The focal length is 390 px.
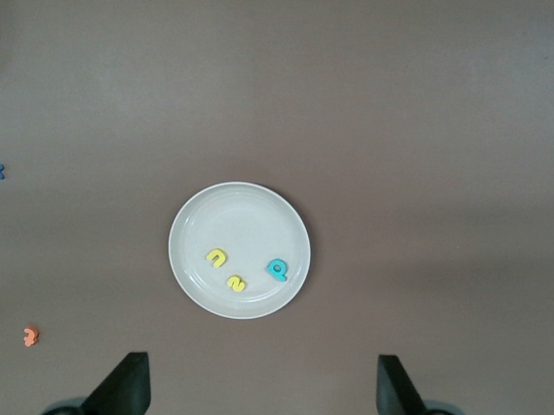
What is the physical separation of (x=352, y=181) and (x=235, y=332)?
288 millimetres

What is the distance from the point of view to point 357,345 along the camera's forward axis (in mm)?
576

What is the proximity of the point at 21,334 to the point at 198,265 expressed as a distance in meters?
0.32

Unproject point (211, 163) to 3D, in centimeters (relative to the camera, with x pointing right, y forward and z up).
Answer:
(-9.0, 54.5, 6.0)

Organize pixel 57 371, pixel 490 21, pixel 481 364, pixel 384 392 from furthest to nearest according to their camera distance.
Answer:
pixel 57 371
pixel 481 364
pixel 490 21
pixel 384 392

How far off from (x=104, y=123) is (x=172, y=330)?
320mm

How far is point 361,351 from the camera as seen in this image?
57.7cm

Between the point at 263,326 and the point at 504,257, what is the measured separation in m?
0.36

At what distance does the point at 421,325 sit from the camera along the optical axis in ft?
1.84

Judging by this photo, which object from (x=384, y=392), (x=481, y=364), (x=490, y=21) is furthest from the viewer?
(x=481, y=364)

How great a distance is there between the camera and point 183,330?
1.966ft

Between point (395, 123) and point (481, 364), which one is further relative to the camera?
point (481, 364)

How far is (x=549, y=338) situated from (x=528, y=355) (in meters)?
0.04

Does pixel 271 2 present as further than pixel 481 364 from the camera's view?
No

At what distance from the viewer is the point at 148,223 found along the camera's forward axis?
571 mm

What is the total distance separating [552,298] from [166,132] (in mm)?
595

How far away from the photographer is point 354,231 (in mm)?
544

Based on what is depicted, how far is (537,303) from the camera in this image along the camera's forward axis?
1.762 ft

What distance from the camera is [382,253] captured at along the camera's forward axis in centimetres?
54.6

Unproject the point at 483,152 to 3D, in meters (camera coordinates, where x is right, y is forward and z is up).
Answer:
(0.275, 0.508, 0.073)

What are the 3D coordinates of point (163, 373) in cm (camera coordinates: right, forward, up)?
(-18.2, 61.7, -26.6)

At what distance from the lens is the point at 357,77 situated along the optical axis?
19.92 inches

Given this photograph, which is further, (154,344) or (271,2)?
(154,344)
